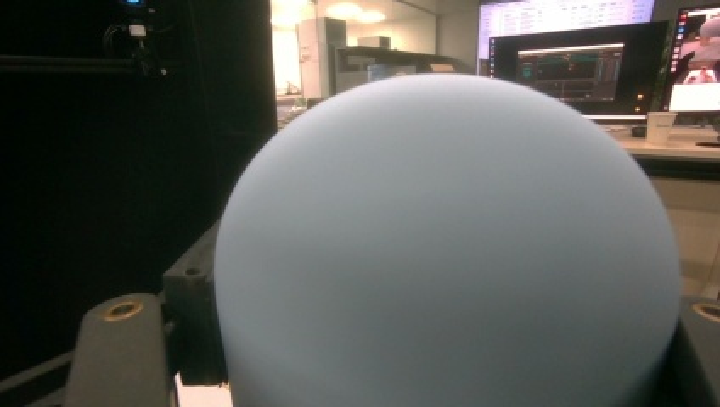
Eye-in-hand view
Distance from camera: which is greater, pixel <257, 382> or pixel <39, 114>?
pixel <39, 114>
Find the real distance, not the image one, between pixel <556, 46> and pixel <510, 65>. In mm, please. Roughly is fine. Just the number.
178
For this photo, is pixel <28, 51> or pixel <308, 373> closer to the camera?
pixel <308, 373>
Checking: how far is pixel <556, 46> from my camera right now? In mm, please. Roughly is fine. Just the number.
1456
